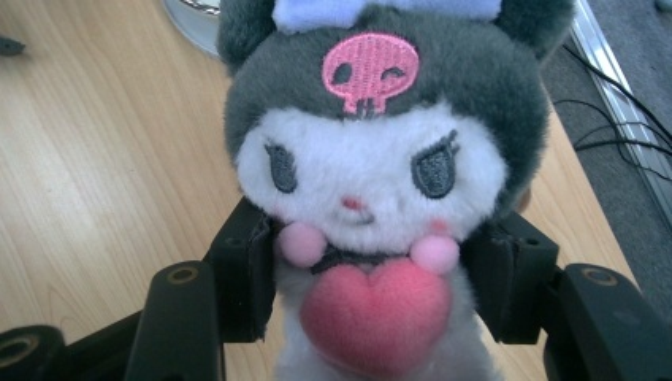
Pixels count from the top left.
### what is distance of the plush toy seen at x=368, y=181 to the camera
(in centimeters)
About 7.3 cm from the camera.

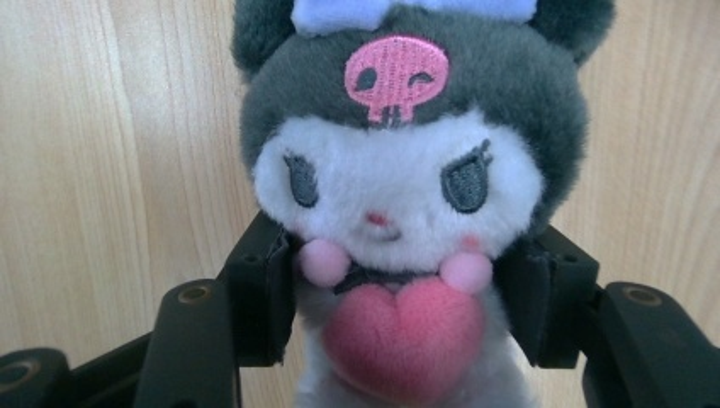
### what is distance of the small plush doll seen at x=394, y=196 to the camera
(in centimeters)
About 7.2 cm from the camera.

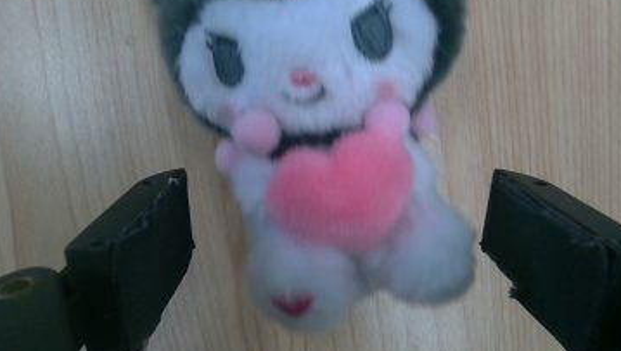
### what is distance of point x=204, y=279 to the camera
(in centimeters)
About 12.5 cm from the camera.

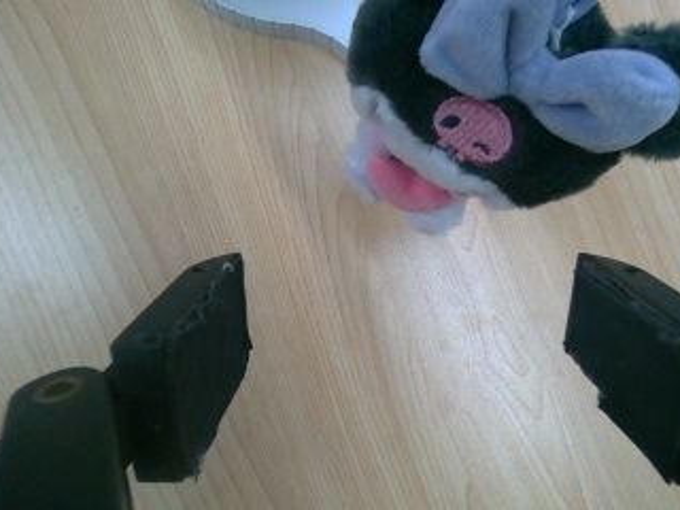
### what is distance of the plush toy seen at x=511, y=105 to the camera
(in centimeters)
About 11.1 cm from the camera.

